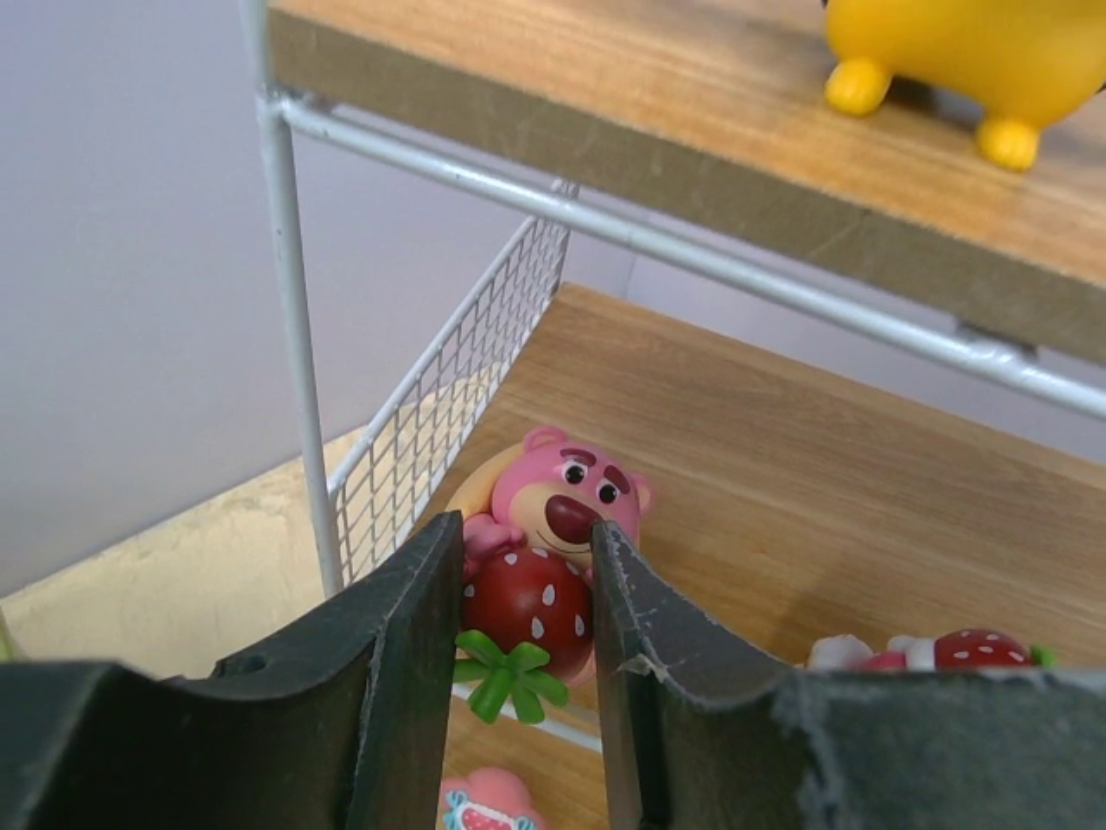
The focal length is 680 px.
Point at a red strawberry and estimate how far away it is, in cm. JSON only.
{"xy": [521, 597], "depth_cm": 13.3}
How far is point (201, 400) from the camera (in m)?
0.434
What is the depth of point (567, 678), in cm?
13.7
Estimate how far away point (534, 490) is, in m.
0.150
